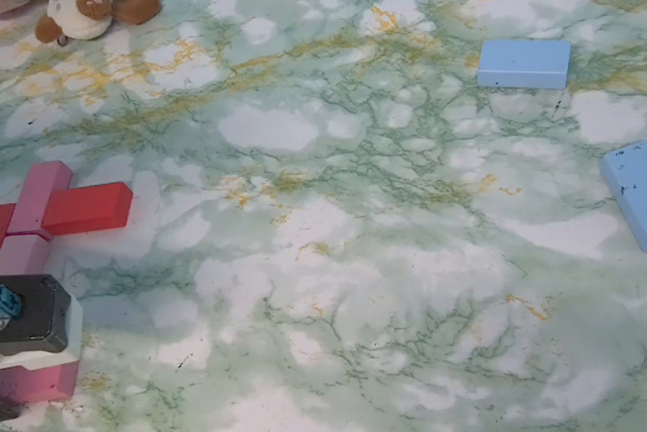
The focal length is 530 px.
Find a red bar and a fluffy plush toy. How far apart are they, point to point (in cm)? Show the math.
Red bar: at (82, 210), depth: about 39.4 cm
Fluffy plush toy: at (88, 4), depth: about 46.9 cm
Gap across the image: about 18.2 cm
Depth gap = 46.9 - 39.4 = 7.5 cm
Straight-line distance = sqrt(gap across the image^2 + depth gap^2) = sqrt(18.2^2 + 7.5^2) = 19.7 cm
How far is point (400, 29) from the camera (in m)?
0.424
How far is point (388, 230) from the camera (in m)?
0.348
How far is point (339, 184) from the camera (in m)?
0.372
